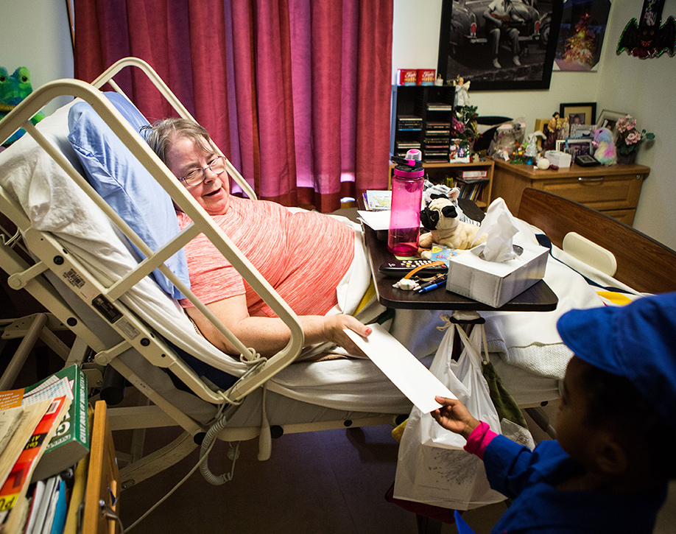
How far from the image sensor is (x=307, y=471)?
173cm

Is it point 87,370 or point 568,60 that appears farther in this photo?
point 568,60

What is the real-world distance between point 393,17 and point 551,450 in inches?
106

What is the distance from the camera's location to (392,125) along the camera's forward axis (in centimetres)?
311

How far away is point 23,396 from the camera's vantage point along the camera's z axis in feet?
3.14

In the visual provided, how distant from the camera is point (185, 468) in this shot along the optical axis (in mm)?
1719

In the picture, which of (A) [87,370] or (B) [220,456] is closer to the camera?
(A) [87,370]

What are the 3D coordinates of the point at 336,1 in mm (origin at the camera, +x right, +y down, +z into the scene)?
(-6, -1431, 2514)

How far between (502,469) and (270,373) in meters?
0.56

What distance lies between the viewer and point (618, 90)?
330cm

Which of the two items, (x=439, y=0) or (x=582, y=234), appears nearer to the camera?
(x=582, y=234)

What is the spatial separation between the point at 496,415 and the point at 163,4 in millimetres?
2385

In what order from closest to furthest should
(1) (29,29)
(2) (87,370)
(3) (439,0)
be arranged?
(2) (87,370) → (1) (29,29) → (3) (439,0)

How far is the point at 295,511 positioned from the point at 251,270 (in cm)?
97

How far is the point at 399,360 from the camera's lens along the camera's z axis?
117cm

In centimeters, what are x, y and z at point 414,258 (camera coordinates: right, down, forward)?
(22, -2, 132)

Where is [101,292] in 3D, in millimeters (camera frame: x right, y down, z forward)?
(-515, 56, 1014)

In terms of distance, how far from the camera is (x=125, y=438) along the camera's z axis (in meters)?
1.83

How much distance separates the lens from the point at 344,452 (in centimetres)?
182

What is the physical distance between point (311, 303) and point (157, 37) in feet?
5.79

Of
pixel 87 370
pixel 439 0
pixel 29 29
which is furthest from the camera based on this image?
pixel 439 0

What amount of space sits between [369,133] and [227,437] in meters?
2.01

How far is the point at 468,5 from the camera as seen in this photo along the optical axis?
294 centimetres
